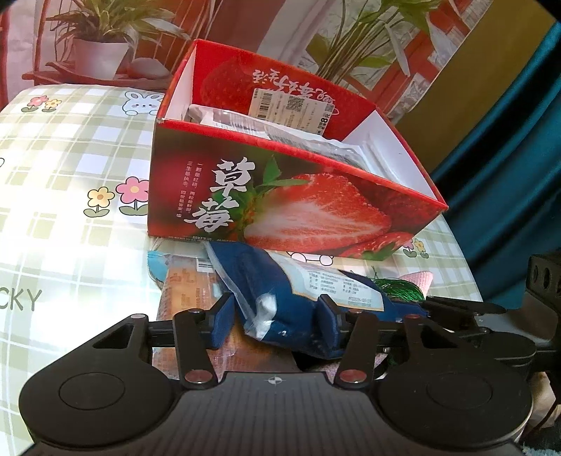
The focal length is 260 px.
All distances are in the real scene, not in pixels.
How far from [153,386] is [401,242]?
1.006ft

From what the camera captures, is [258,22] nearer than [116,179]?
No

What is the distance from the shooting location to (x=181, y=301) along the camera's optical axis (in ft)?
0.499

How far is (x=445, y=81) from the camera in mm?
458

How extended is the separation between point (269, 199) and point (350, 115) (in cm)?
27.2

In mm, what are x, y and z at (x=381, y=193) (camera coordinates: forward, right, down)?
(212, 92, -35)

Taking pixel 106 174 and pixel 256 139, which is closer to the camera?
pixel 256 139

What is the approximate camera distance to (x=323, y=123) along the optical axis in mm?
386

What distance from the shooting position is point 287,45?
0.421 meters

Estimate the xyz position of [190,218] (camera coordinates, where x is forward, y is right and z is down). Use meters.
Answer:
(0.209, -0.071, -0.013)

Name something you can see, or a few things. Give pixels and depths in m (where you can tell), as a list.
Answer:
- orange snack packet (186, 291)
- blue soft pouch (280, 281)
- teal curtain (508, 140)
- potted plant (101, 60): 0.337 m
- checked tablecloth (70, 158): 0.224 m
- red strawberry box (280, 196): 0.202 m

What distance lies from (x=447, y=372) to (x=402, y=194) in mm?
194

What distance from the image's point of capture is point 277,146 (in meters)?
0.162

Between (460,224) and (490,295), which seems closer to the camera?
(490,295)

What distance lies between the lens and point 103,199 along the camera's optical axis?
0.220m

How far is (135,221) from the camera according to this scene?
22.4 centimetres

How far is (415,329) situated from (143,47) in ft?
1.845

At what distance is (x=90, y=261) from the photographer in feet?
0.599
